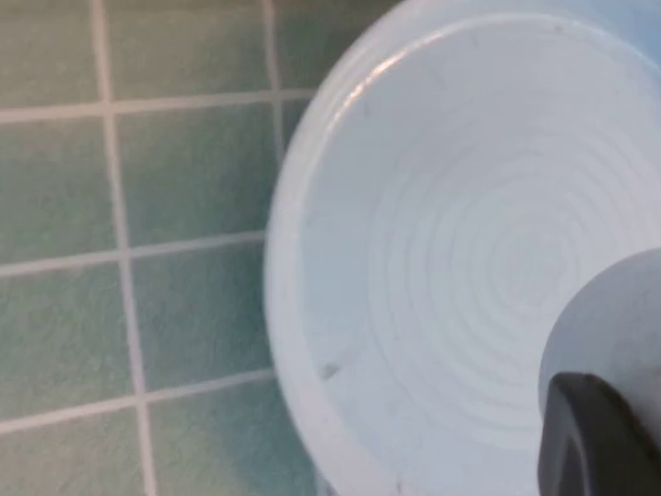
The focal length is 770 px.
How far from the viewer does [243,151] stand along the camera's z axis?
241 mm

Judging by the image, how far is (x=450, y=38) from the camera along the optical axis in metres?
0.254

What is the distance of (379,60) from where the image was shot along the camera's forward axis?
0.246 m

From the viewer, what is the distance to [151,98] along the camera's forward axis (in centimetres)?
23.4

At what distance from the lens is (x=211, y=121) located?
239mm

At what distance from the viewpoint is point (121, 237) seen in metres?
0.227

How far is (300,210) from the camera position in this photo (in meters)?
0.239

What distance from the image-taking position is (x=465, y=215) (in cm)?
25.6

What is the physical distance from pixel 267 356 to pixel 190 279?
3.3 centimetres

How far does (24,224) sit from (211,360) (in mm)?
66

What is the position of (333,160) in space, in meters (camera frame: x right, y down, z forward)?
(0.001, -0.028, 0.244)

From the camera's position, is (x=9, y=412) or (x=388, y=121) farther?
(x=388, y=121)

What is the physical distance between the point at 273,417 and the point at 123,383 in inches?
1.80

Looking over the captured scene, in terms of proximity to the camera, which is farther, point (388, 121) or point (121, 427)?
point (388, 121)

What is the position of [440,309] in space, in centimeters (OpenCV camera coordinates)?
(3.6, 2.0, 25.2)

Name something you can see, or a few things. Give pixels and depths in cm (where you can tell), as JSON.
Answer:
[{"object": "cup", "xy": [651, 332]}, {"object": "plate", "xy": [448, 244], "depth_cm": 25.4}]

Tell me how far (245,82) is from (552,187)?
11.0 centimetres
